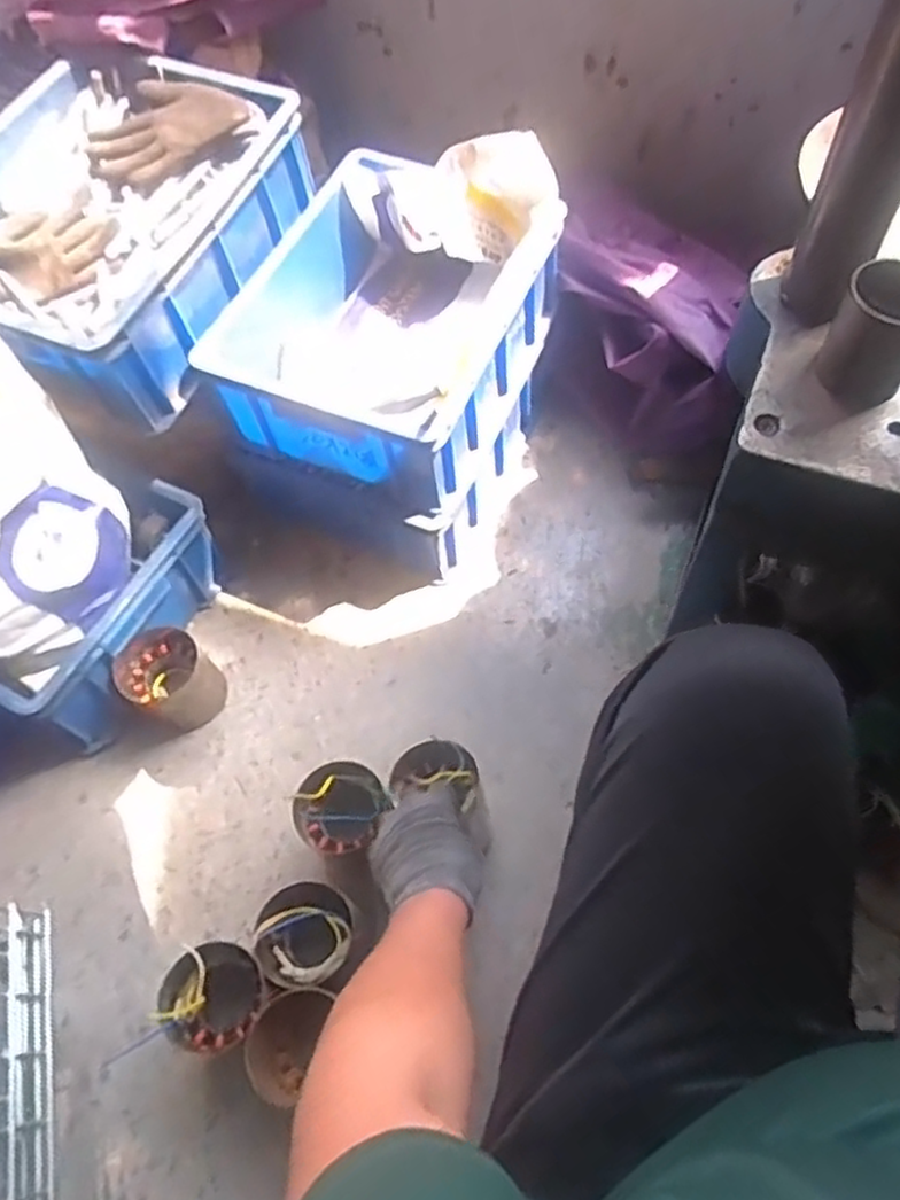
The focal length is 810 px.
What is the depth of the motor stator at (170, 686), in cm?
95.7
